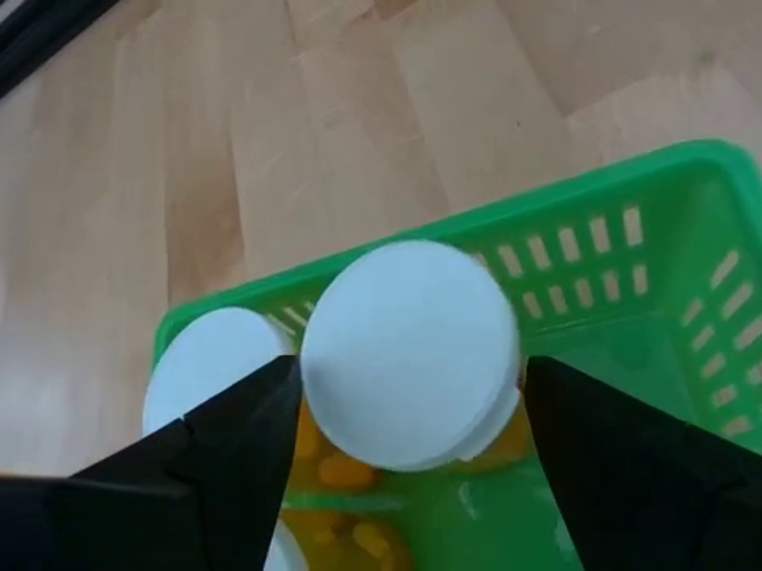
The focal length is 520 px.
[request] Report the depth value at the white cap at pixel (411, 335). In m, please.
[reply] Roughly 0.10 m.
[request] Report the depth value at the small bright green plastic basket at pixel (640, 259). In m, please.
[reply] Roughly 0.13 m.
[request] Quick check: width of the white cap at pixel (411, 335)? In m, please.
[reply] Roughly 0.04 m.
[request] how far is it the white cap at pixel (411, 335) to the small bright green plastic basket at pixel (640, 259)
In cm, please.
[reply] Roughly 7 cm.
